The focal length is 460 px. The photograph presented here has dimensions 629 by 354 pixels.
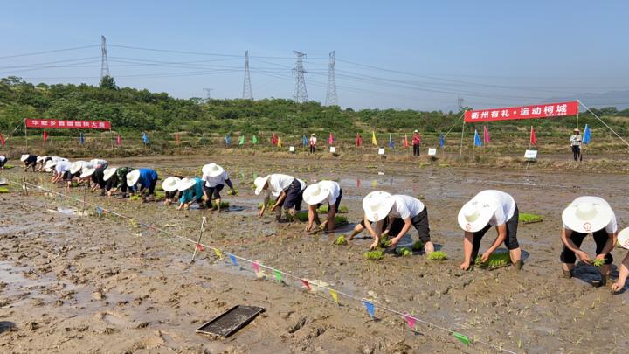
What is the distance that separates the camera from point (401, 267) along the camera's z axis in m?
7.59

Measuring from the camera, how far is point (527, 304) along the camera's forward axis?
19.7 ft

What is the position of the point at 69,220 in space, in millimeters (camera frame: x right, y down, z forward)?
(-6275, 1119, 11789)

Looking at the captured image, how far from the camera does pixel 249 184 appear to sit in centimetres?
1864

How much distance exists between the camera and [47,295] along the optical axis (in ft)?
21.5

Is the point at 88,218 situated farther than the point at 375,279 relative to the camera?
Yes

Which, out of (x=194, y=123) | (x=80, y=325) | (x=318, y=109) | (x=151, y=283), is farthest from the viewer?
(x=318, y=109)

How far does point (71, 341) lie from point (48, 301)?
155 cm

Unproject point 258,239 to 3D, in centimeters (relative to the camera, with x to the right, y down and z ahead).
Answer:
(-118, 132, 967)

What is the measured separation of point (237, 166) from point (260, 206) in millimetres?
14336

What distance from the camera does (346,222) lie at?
10961mm

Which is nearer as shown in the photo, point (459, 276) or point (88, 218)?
point (459, 276)

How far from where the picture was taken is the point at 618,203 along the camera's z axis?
13172mm

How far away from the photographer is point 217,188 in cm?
1276

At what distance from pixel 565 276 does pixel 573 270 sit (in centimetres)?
33

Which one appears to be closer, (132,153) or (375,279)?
(375,279)

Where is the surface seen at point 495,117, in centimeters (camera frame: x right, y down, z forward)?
(1005, -329, 2553)

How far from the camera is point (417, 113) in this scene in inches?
2835

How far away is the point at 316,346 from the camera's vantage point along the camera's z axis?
4.96m

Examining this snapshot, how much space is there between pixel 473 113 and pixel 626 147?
15.1 metres

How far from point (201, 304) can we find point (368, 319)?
7.32ft

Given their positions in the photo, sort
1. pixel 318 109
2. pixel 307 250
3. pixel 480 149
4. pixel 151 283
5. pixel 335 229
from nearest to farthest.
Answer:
pixel 151 283
pixel 307 250
pixel 335 229
pixel 480 149
pixel 318 109

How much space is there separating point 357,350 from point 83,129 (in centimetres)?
4829
